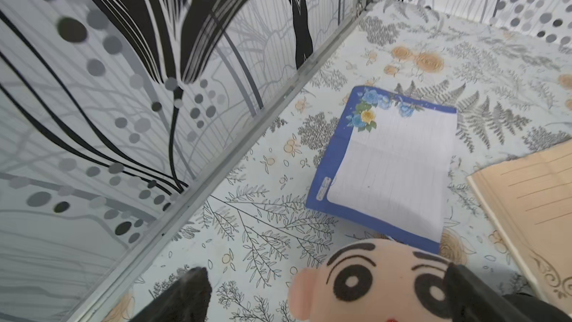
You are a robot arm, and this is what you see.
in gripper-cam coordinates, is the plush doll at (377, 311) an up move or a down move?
down
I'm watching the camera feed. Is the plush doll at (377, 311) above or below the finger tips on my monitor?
below
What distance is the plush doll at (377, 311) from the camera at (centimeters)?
12.9
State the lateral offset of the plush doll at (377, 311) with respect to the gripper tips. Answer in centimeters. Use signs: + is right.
2.9
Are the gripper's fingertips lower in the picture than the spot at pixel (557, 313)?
no
